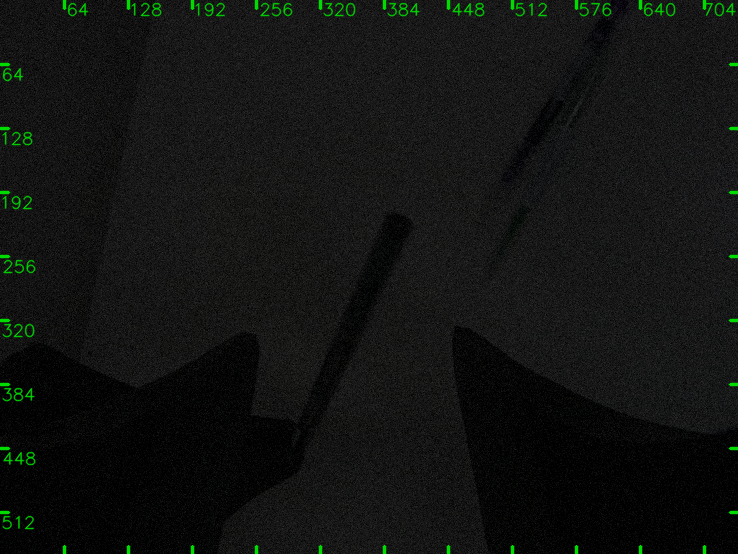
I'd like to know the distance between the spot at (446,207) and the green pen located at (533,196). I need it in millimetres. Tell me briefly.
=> roughly 59 millimetres
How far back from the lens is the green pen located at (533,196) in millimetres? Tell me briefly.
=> The green pen located at (533,196) sits about 263 millimetres away.
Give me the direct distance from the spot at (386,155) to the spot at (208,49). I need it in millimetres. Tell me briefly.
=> Best guess: 295 millimetres.
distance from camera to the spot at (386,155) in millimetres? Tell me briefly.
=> The depth is 335 millimetres.
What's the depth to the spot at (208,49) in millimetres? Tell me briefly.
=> The depth is 494 millimetres.
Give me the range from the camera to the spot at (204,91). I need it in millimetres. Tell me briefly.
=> Close to 493 millimetres.
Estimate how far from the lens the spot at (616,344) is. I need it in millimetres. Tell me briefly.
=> Close to 236 millimetres.
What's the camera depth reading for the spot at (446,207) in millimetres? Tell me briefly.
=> I'd say 302 millimetres.
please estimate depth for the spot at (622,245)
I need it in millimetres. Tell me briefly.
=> I'd say 237 millimetres.
